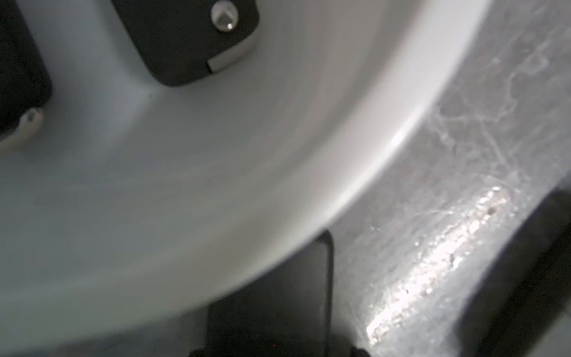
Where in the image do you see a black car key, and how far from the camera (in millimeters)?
(268, 333), 77 millimeters

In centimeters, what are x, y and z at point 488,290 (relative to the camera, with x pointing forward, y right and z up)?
(9.3, 6.2, -3.3)

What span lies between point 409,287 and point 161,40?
0.095 metres

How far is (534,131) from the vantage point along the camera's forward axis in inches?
3.66

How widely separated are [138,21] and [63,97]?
0.114 ft

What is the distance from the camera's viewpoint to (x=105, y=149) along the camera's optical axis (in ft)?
0.295

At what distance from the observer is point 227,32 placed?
0.080 meters

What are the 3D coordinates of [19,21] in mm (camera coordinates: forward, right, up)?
(83, -71, 39)

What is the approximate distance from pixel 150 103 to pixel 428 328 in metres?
0.105

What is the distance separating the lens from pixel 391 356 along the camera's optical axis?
3.67 inches

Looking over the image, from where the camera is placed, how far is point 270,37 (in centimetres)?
9.1

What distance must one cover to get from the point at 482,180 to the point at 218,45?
0.085 metres

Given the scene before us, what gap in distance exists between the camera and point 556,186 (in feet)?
0.305

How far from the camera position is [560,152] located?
0.305 feet

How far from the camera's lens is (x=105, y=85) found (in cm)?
8.9
